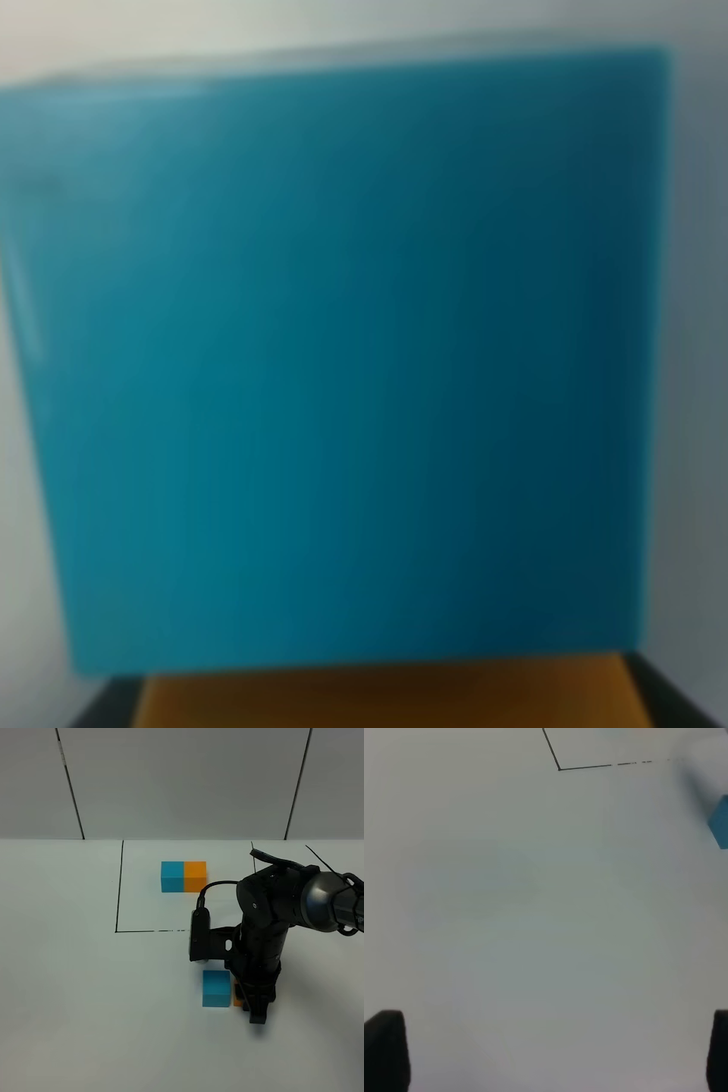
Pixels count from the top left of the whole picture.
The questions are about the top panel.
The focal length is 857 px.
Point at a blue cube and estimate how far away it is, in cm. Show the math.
Location: (332, 361)
Opposite edges: (318, 72), (350, 662)
Apparent size = sqrt((350 - 318)^2 + (662 - 72)^2) = 591 px
Physical size ≈ 4.7 cm
Distance from the camera = focal length * physical size / apparent size = 857 * 4.7 / 591 = 6.8 cm
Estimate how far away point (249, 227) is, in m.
0.06
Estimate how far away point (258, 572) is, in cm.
7.0
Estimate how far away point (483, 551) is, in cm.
7.1
